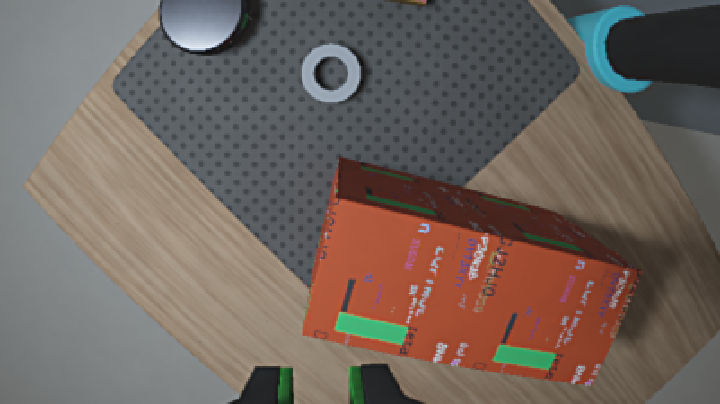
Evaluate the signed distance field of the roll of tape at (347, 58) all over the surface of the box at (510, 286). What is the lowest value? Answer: about 5.4 cm
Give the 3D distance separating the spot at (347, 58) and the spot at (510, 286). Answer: about 25.0 cm
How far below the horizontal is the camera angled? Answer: about 76 degrees
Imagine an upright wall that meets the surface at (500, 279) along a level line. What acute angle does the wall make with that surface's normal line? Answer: about 0 degrees
